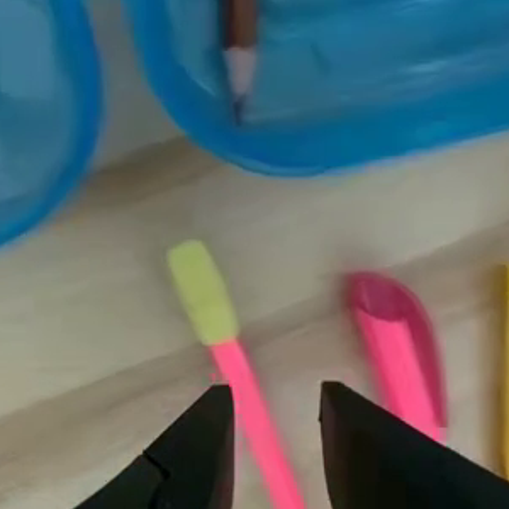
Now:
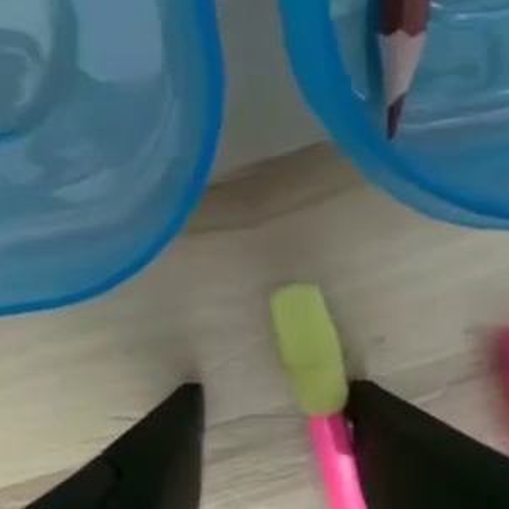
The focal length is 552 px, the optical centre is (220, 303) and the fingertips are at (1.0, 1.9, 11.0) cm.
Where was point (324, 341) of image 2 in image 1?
[214, 283]
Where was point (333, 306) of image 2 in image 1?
[215, 257]
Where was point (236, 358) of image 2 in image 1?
[142, 307]
